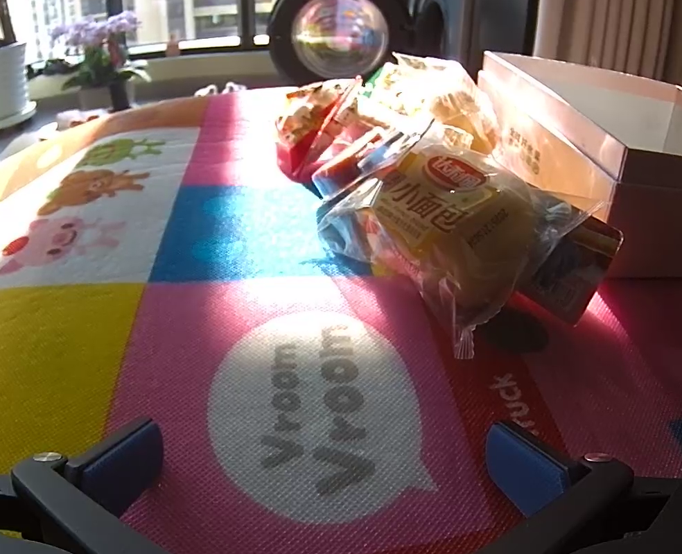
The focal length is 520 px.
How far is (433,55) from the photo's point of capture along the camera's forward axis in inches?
59.75

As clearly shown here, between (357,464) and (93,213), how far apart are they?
22.3 centimetres

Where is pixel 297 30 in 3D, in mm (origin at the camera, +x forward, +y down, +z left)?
(1703, -888, 148)

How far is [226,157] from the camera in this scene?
349 mm

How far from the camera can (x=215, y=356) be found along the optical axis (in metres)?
0.20

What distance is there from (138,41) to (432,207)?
2780 mm

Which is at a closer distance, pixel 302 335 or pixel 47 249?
pixel 302 335

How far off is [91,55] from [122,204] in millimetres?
2214

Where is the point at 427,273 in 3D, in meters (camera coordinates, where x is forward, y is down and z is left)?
(0.200, -0.001, -0.034)

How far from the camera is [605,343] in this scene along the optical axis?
206mm

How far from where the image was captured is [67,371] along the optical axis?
186mm

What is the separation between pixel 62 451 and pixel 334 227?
152 millimetres

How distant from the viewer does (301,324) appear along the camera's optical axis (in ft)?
0.69

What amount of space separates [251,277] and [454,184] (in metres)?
0.10

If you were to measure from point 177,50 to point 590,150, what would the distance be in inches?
102.12

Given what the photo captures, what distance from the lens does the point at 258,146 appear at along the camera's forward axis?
361 mm

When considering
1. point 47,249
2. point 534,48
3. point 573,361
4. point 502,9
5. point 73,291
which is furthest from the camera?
point 502,9

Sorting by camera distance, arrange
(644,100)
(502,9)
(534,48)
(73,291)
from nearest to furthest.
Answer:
1. (73,291)
2. (644,100)
3. (534,48)
4. (502,9)

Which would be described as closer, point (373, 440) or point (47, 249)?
point (373, 440)

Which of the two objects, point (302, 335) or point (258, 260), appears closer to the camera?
point (302, 335)

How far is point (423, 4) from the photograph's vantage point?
5.013 feet

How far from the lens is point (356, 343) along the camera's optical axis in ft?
0.67

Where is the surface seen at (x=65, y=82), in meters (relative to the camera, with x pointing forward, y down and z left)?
(2.034, -0.920, 1.264)
